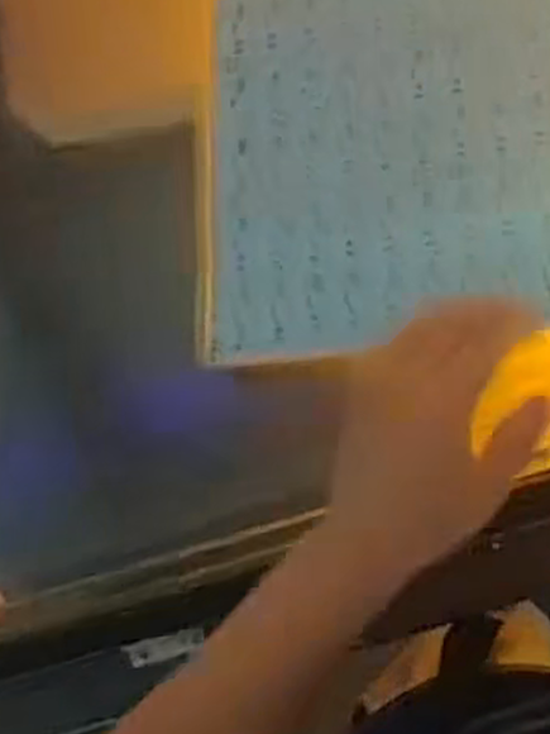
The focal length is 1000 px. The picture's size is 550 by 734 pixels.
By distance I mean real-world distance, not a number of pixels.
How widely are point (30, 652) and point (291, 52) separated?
1.351 feet

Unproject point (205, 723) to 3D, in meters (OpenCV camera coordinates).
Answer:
(-0.029, 0.154, 0.441)

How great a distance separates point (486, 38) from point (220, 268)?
0.711ft

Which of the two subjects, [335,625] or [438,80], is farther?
[438,80]

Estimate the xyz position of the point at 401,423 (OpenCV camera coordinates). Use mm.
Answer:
(66, 29, 510)

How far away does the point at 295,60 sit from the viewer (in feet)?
2.136

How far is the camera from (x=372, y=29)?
0.633 meters

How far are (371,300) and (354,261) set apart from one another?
28 mm

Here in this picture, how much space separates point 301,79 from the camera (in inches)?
25.54

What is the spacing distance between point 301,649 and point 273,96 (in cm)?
36.1

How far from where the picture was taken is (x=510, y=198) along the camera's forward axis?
574 mm

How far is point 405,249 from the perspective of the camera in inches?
23.21

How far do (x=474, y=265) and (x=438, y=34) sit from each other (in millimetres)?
155

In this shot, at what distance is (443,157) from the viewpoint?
0.597 meters

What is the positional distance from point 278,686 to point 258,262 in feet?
0.881

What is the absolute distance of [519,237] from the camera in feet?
1.857

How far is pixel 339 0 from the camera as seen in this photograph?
645mm

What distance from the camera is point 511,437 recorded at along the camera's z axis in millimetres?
489

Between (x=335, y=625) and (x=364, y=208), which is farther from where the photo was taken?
(x=364, y=208)

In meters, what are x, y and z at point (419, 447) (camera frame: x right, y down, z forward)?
(0.073, 0.040, 0.497)
